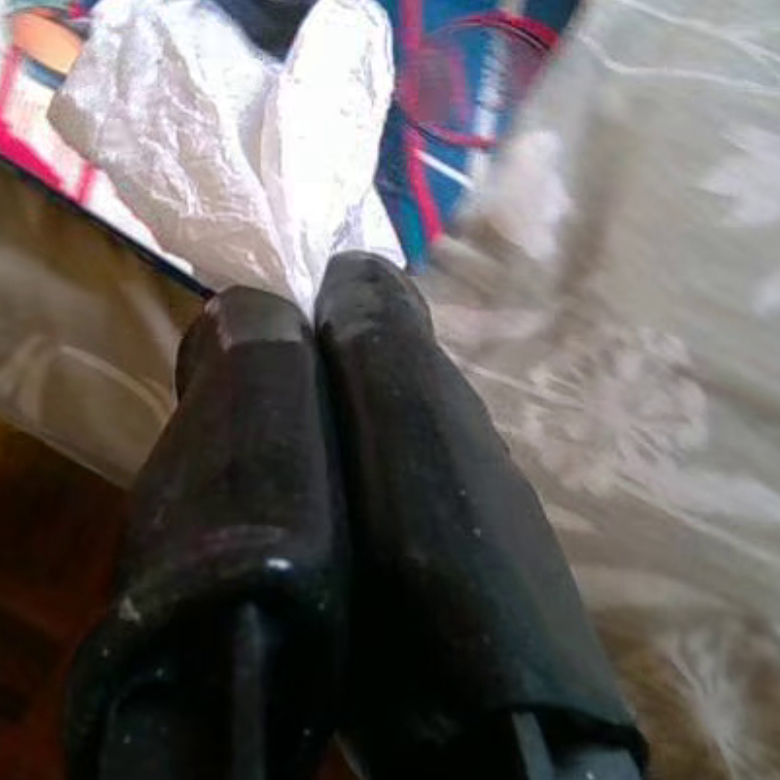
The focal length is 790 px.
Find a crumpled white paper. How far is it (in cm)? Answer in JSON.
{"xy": [226, 125], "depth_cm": 10.1}
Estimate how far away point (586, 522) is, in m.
0.258
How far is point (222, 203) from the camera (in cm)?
9.7
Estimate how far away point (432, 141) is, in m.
0.234
